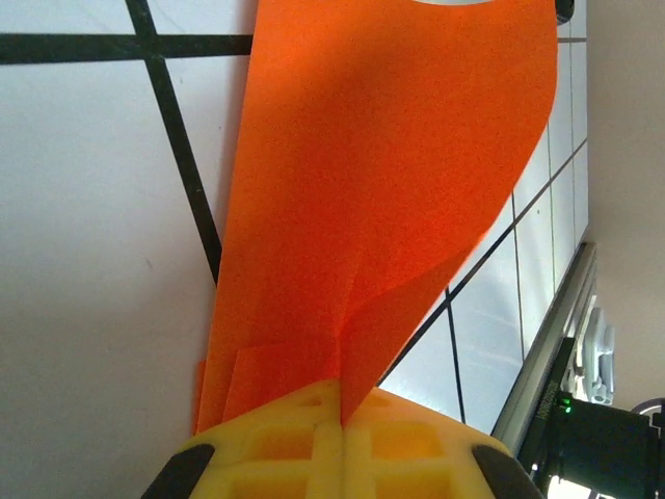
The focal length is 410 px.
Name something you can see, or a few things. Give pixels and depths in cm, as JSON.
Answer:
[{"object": "white grid table", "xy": [83, 260], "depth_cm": 6.4}]

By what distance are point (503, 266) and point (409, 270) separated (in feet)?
0.512

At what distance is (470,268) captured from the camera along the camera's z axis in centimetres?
19.2

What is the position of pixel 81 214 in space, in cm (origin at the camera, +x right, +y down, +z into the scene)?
(-3.9, -0.6, 6.4)

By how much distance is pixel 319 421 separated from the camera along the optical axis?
0.072 metres

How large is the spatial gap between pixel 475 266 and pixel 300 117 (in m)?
0.134

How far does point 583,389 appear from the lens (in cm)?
47.7

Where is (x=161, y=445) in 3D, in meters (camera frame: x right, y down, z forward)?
(-0.031, 0.036, 0.076)

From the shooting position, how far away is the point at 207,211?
0.081 metres

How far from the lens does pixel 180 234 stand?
77 mm

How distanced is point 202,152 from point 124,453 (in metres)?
0.056

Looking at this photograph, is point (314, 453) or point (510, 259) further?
point (510, 259)

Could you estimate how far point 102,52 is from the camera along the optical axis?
6.5cm

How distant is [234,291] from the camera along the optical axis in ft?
0.281

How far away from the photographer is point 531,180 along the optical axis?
0.897 feet

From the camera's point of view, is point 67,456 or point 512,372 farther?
point 512,372

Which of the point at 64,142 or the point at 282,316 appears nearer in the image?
the point at 64,142

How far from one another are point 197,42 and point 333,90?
1.38 inches
